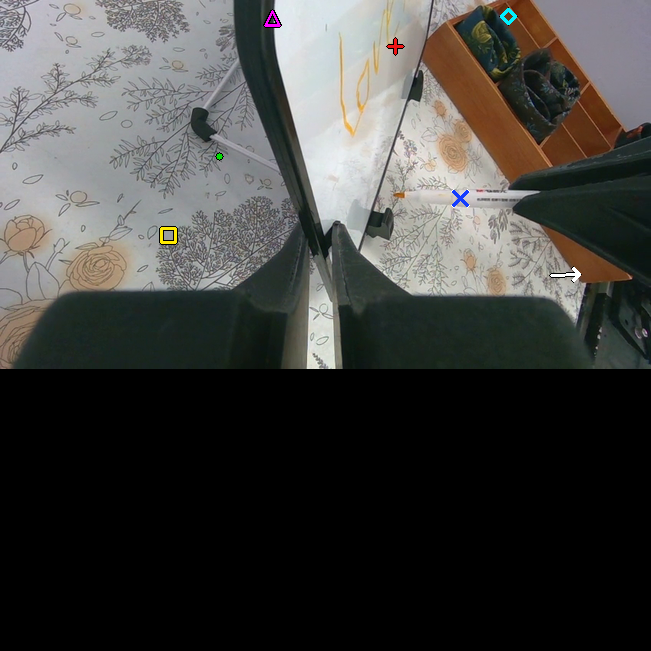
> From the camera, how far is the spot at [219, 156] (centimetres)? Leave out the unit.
23.7
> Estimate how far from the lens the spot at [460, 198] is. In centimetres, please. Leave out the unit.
18.3
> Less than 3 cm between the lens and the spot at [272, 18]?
No.
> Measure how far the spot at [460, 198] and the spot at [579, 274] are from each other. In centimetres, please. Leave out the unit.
32.7
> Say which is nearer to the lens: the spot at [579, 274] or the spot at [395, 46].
spot at [395, 46]
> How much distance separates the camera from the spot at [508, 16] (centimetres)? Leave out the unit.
46.2
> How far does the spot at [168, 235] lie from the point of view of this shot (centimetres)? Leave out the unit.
20.5
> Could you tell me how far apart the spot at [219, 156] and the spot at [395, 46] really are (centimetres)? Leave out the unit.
13.9
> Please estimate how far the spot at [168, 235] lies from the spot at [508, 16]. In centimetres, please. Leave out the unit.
51.7
